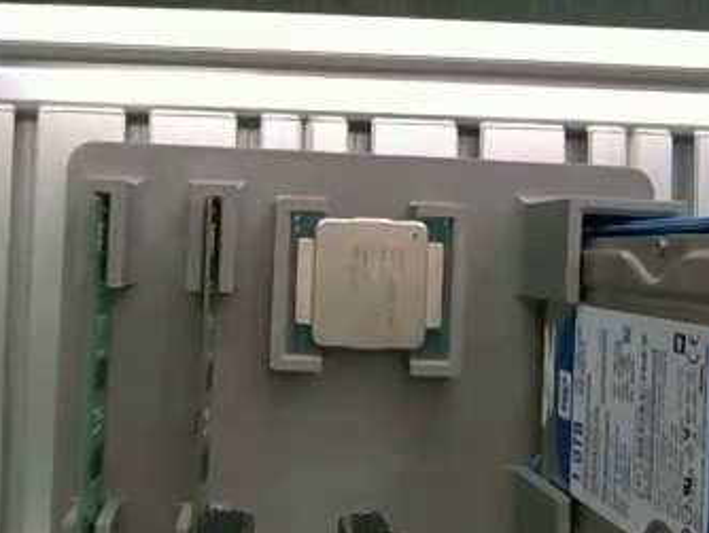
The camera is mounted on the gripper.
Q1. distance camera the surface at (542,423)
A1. 0.297 m

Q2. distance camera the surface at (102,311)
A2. 0.273 m

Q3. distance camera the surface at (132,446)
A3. 0.284 m

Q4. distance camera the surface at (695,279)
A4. 0.209 m

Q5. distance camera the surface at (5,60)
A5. 0.289 m

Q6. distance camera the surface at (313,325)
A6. 0.281 m

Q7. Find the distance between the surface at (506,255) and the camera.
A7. 0.304 m

